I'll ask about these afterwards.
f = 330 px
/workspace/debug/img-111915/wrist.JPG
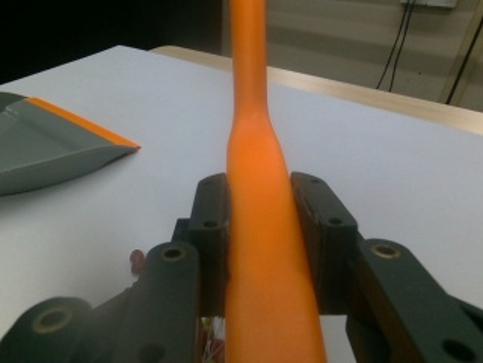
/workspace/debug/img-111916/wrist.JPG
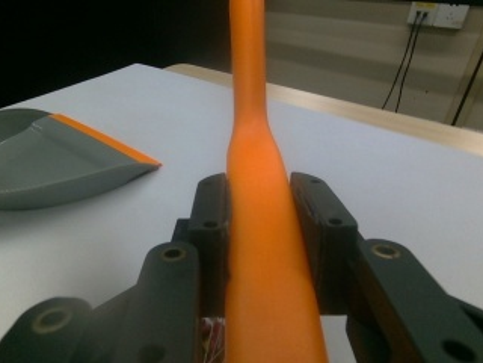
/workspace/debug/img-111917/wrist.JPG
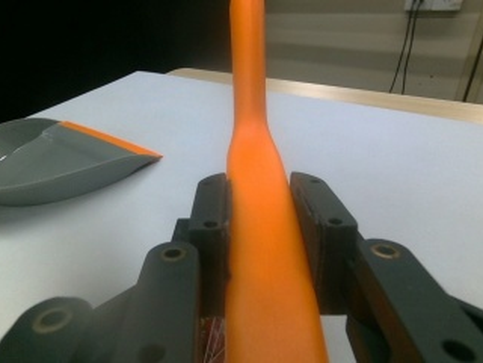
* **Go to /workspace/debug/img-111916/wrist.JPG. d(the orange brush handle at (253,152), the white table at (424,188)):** 22.6 cm
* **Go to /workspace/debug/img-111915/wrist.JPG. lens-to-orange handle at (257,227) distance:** 8.5 cm
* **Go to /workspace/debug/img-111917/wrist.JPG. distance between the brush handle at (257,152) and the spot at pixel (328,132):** 24.6 cm
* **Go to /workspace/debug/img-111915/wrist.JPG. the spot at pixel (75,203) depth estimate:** 22.5 cm
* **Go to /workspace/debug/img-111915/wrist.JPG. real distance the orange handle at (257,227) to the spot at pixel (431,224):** 17.1 cm
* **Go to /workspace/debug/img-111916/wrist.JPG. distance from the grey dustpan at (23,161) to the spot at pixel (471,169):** 40.4 cm
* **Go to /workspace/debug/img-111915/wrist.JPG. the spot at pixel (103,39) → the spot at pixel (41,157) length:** 69.7 cm
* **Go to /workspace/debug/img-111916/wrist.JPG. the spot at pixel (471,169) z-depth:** 29.2 cm
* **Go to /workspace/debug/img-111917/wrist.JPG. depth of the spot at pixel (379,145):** 29.7 cm
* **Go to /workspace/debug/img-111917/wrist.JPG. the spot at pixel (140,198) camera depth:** 26.2 cm
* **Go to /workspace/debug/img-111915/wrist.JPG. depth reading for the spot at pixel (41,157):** 26.6 cm
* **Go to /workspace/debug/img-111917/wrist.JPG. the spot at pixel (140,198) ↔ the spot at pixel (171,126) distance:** 13.3 cm
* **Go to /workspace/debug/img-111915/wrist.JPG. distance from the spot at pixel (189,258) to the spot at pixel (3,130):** 32.3 cm
